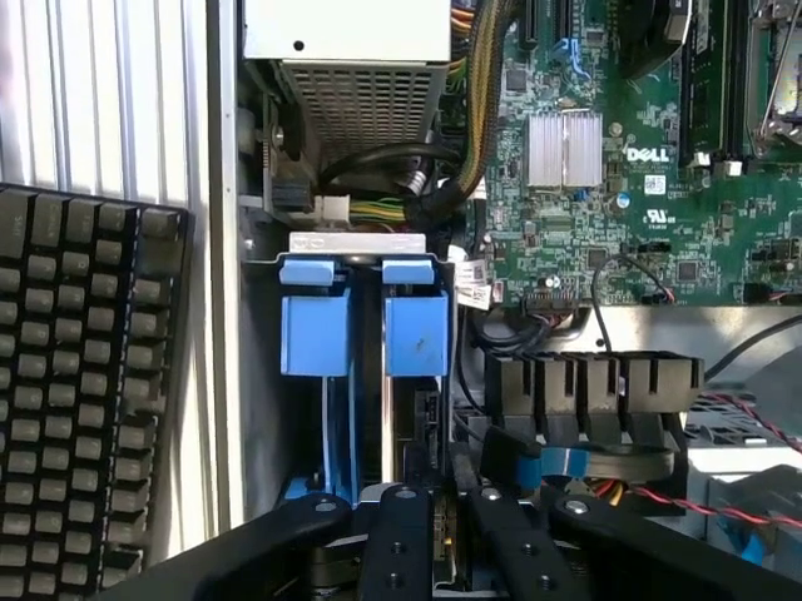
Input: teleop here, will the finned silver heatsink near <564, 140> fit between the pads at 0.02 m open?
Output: no
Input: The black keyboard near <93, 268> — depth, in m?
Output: roughly 0.283 m
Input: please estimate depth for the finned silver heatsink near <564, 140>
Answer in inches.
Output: roughly 11.5 in
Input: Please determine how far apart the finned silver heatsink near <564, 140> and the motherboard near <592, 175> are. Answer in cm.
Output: roughly 2.7 cm
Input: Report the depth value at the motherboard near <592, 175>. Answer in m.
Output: roughly 0.293 m
